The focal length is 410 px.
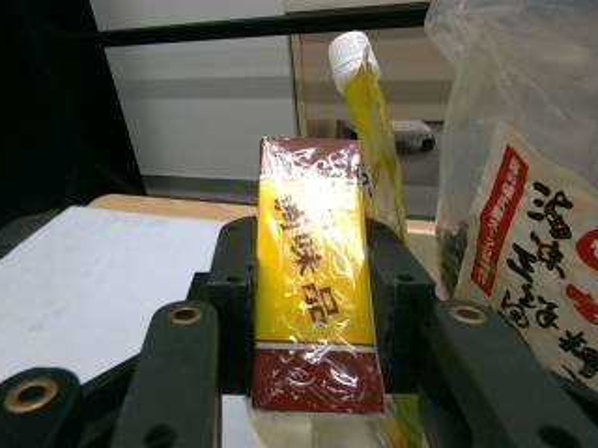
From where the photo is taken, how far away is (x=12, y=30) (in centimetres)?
110.6

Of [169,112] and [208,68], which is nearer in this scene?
[208,68]

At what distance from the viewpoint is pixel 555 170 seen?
0.13 metres

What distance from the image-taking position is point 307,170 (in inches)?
4.23

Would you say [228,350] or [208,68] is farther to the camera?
[208,68]

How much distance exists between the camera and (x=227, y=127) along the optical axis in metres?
1.48

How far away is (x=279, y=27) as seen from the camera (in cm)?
95.8

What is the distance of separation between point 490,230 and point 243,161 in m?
1.43

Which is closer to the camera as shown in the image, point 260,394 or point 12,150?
point 260,394

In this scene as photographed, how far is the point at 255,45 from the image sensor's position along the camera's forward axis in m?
1.30

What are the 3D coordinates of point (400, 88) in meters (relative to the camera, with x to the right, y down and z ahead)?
(0.318, -0.428, 1.308)

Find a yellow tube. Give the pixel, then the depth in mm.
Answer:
[370, 112], 158 mm

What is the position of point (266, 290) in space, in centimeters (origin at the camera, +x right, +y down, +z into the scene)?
(-0.7, 1.5, 8.9)

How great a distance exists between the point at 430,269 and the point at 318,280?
196mm

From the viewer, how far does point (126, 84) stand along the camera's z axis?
145.1cm

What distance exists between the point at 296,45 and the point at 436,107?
0.48 metres

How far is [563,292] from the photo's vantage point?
14.9cm

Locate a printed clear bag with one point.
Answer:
(554, 232)

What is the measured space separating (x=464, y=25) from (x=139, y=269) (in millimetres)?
349

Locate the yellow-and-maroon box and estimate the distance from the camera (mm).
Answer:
(314, 280), 90 mm
